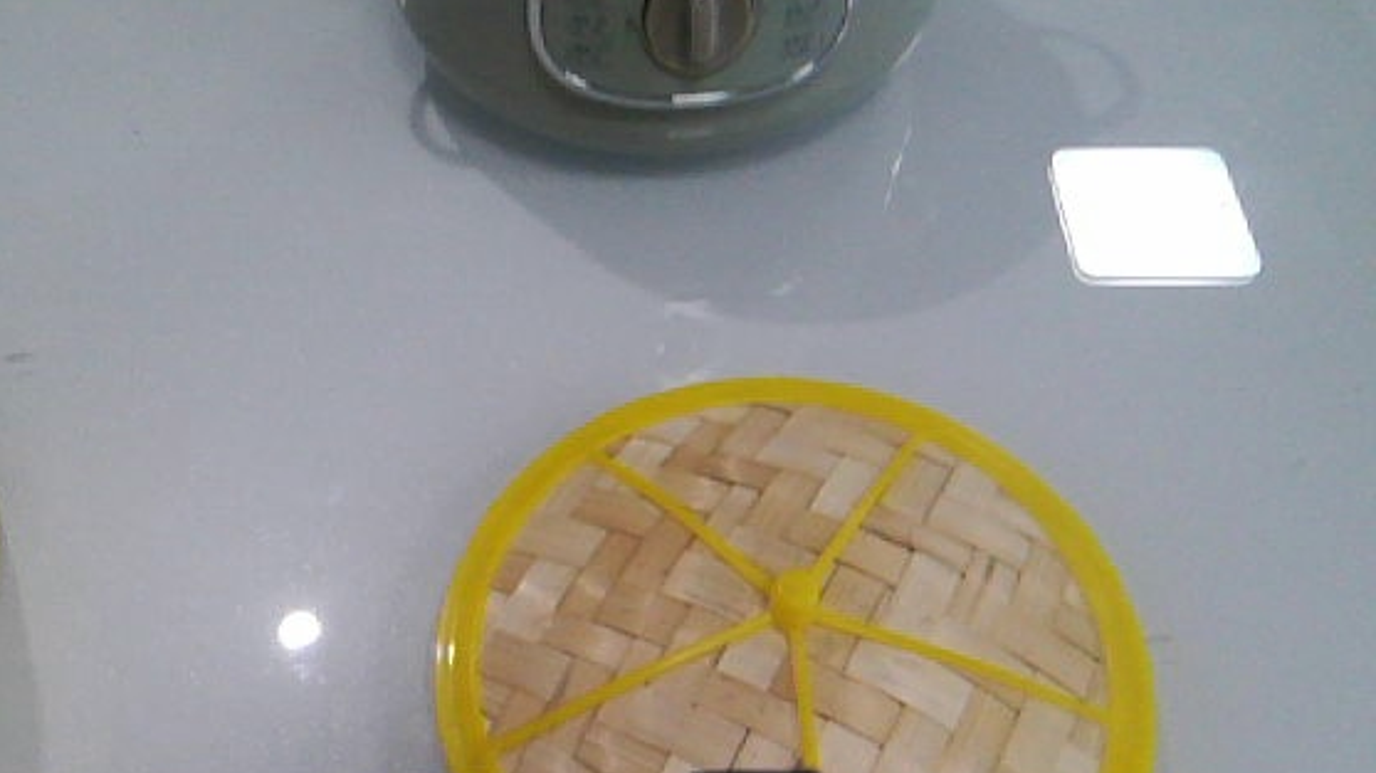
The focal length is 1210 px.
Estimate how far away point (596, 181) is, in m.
0.54
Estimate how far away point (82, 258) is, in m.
0.52
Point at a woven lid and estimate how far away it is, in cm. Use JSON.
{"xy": [747, 576], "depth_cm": 37.4}
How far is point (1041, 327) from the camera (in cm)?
48.4
